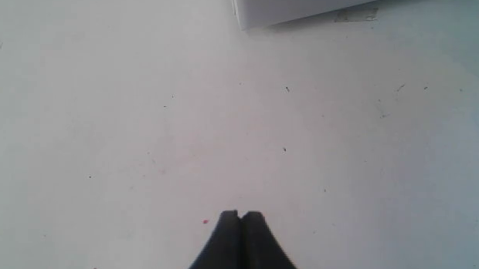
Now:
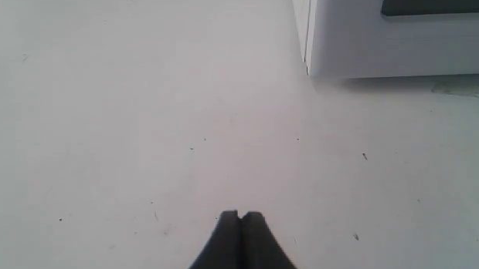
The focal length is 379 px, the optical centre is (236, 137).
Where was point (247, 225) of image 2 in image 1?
on the gripper
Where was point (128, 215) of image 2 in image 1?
[134, 164]
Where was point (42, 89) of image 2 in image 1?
[30, 72]
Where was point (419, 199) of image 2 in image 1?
[321, 115]
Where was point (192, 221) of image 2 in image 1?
[178, 160]
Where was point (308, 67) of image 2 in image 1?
[238, 24]
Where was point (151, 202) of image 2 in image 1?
[147, 152]
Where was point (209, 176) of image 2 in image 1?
[182, 125]
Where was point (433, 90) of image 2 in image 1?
[336, 20]
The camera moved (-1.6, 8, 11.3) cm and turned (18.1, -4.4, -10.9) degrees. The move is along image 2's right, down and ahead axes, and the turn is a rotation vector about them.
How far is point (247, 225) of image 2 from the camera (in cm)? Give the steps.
Match in image 1: it moves with the camera, so can't triangulate
Depth: about 10.4 cm
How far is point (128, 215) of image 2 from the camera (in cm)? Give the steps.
Match in image 1: (134, 164)
Lens distortion: small
With the camera's turn undone = (134, 164) rotated by (-18.1, 4.4, 10.9) degrees = (144, 270)
Disparity in y = 270 - 215 = 55 px
Pixels from centre = 270 - 137 = 133 px
Depth = (focal length * move down - pixels from centre * move ahead) / disparity = (379 * 8 - 133 * 11.3) / 55 = (3032 - 1502.9) / 55 = 1529.1 / 55 = 27.8 cm
